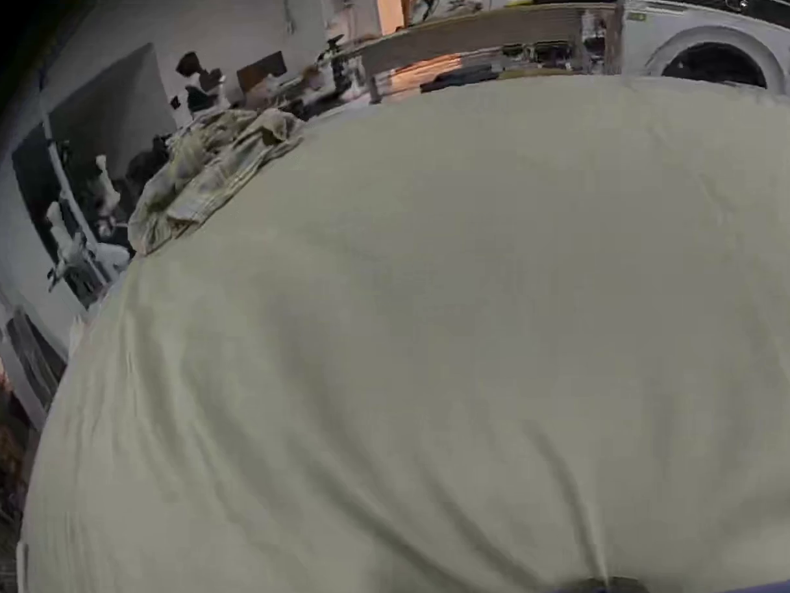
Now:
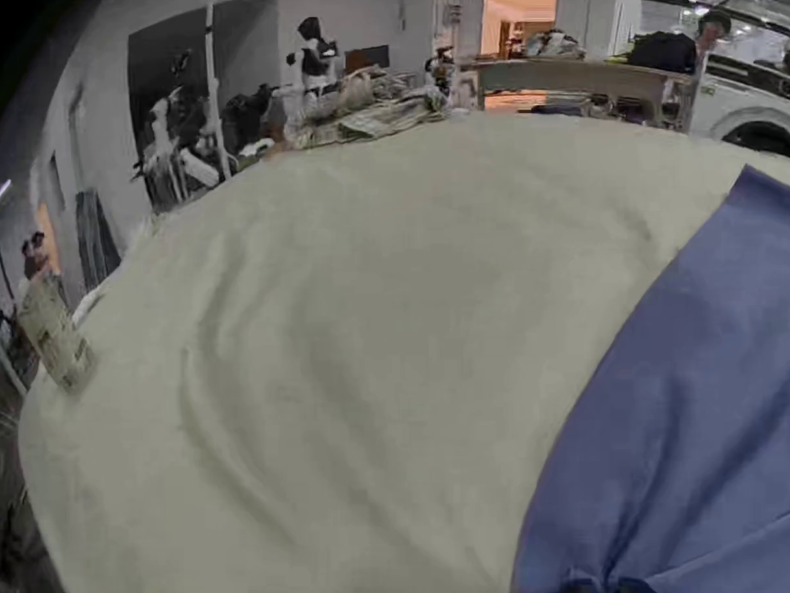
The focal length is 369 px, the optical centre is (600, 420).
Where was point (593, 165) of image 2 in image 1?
[450, 220]
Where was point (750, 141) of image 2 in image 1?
[698, 68]
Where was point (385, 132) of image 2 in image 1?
[215, 205]
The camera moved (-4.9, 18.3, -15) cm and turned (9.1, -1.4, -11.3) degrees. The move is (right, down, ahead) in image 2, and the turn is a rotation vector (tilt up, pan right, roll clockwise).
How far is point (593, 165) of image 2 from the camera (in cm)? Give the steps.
In image 1: (450, 220)
Lens distortion: too large to triangulate
Depth ≈ 33.9 cm
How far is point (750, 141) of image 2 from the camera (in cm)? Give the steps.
In image 1: (698, 68)
Lens distortion: too large to triangulate
Depth ≈ 102.4 cm
